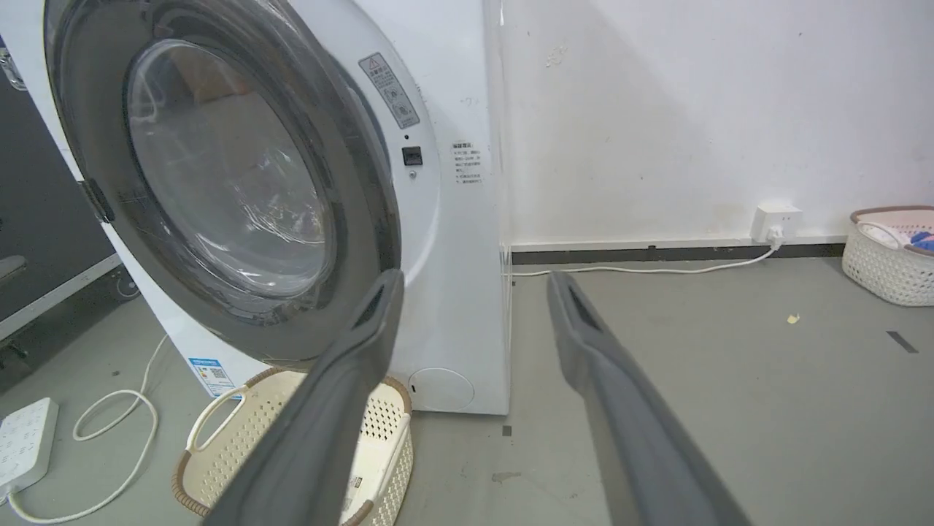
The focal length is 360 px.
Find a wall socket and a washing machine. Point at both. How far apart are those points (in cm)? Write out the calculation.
Wall socket: at (783, 216), depth: about 90.3 cm
Washing machine: at (190, 123), depth: about 45.7 cm
Offset in the image plane: about 119.7 cm
Depth offset = 90.3 - 45.7 = 44.6 cm
Straight-line distance = sqrt(offset in the image plane^2 + depth offset^2) = sqrt(119.7^2 + 44.6^2) = 127.7 cm
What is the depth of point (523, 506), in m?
0.530
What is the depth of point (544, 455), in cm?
59.5
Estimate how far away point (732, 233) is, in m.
0.975
